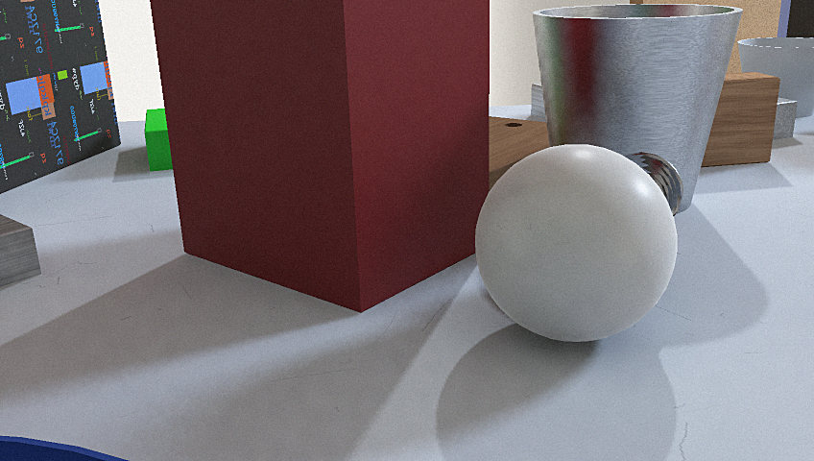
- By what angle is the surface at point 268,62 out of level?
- 90 deg
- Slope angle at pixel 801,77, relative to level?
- 76 deg
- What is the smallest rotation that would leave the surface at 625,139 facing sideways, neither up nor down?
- 9 deg
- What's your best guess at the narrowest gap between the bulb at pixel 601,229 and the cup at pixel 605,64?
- 0.039 m
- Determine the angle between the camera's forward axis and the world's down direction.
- 71 deg
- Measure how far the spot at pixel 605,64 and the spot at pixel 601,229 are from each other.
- 0.118 m
